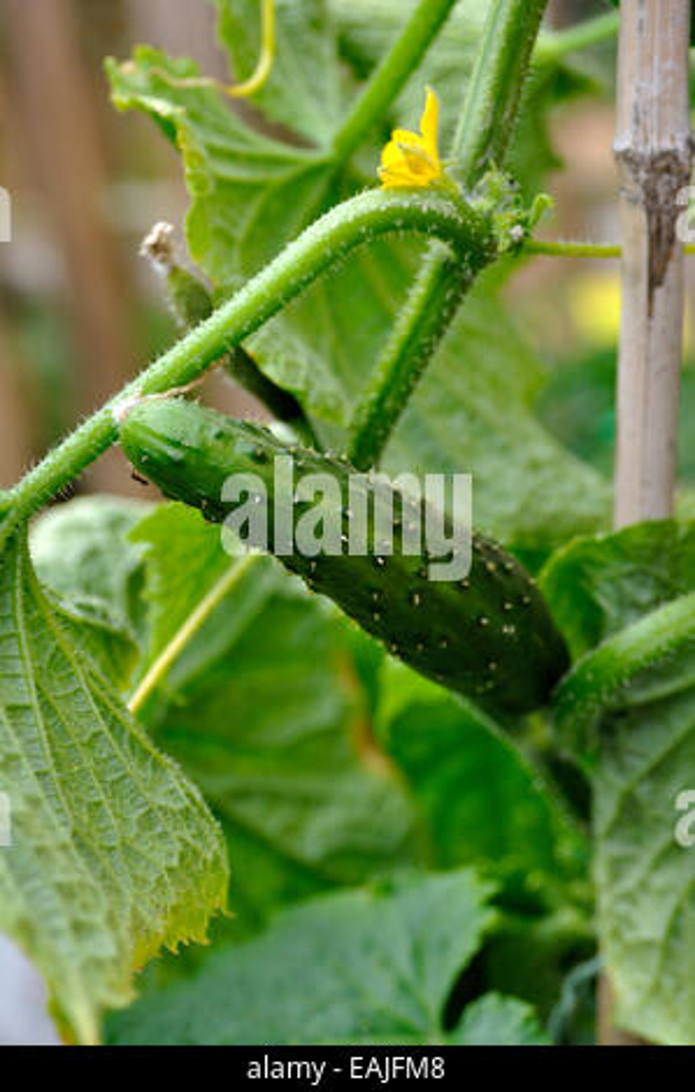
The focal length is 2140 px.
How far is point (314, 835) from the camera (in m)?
0.64
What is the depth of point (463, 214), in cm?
40.8
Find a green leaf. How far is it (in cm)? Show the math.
Location: (363, 314)
Opposite edges: (112, 63), (582, 533)
Apparent size = sqrt((582 - 112)^2 + (533 - 63)^2) = 665 px
Actual size ≈ 16.1 cm
Distance = focal length * actual size / apparent size = 2140 * 16.1 / 665 = 51.8 cm
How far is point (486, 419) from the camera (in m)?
0.56
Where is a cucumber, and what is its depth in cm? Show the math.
Location: (373, 586)
Opposite edges: (135, 410), (554, 679)
Apparent size = sqrt((554 - 135)^2 + (679 - 410)^2) = 498 px
Actual size ≈ 9.8 cm
Distance = focal length * actual size / apparent size = 2140 * 9.8 / 498 = 42.1 cm
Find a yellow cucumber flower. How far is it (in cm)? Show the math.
Location: (414, 152)
Opposite edges: (396, 187), (438, 101)
Apparent size = sqrt((438 - 396)^2 + (187 - 101)^2) = 96 px
Actual size ≈ 1.8 cm
Distance = focal length * actual size / apparent size = 2140 * 1.8 / 96 = 40.1 cm
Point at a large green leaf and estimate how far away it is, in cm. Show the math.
Location: (340, 974)
Opposite edges: (117, 1016), (475, 951)
Apparent size = sqrt((475 - 117)^2 + (1016 - 951)^2) = 364 px
Actual size ≈ 8.9 cm
Distance = focal length * actual size / apparent size = 2140 * 8.9 / 364 = 52.3 cm
